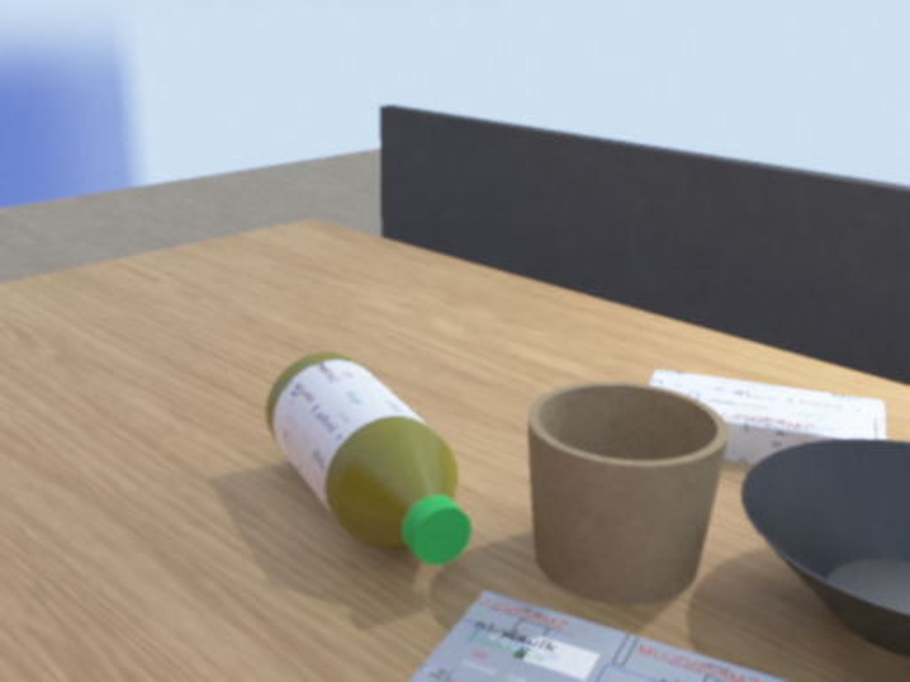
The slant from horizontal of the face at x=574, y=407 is 86°.
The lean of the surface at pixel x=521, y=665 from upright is 90°.
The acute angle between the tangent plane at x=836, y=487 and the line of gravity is 43°.
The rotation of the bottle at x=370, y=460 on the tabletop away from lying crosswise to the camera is 63°.
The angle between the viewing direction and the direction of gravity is 69°.
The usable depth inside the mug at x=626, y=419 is 6.9 centimetres.
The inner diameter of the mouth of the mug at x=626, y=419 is 8.6 centimetres.
